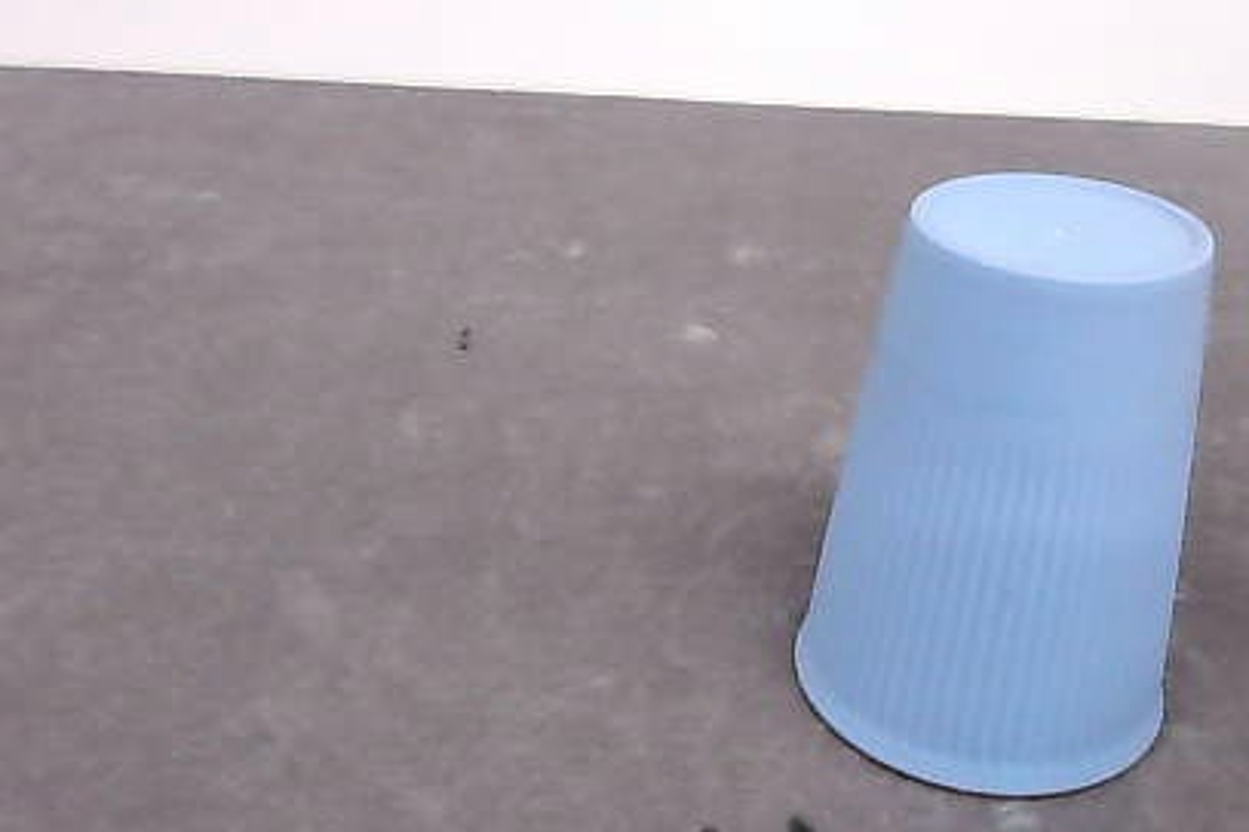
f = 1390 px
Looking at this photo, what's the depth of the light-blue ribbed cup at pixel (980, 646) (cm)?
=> 27.6 cm
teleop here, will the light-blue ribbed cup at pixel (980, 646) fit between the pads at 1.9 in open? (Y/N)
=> N
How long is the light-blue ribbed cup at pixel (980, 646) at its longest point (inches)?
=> 4.9 in
